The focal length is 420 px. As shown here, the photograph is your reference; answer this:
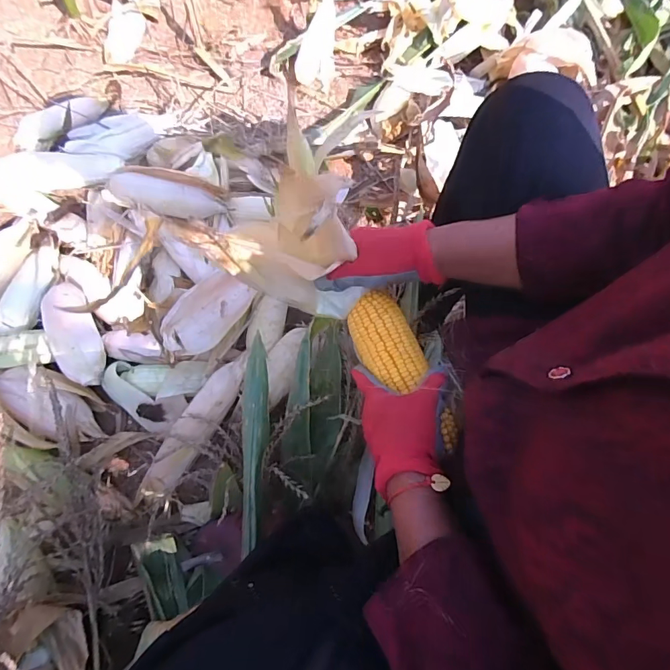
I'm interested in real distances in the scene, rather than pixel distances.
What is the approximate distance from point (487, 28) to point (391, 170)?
438mm

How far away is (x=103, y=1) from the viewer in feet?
3.959

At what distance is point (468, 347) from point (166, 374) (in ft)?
1.568

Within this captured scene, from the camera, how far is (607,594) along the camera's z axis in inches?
6.87

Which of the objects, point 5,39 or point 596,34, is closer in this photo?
point 596,34

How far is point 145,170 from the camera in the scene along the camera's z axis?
758 millimetres

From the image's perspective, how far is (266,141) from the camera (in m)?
0.914

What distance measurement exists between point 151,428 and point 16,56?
1120 mm

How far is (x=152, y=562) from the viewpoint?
0.544 m

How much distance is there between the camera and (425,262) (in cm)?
41.6

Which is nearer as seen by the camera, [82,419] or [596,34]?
[82,419]

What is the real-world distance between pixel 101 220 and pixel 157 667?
75.7cm

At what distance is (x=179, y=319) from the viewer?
2.265 feet

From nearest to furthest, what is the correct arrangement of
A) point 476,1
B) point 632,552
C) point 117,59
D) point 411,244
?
point 632,552 → point 411,244 → point 476,1 → point 117,59

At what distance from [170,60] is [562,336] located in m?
1.248

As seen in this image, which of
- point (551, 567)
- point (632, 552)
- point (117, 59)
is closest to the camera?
point (632, 552)

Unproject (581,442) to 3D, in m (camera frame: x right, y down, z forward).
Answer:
(0.131, 0.057, 0.223)

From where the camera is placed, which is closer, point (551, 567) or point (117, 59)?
point (551, 567)

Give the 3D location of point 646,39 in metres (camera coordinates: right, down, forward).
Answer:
(0.708, -0.672, 0.956)

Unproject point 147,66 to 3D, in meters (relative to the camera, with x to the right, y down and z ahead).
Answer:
(-0.472, -0.674, 1.058)

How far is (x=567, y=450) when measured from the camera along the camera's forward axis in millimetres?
228

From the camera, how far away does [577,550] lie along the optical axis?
0.196 metres

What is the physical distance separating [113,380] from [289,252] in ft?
1.508
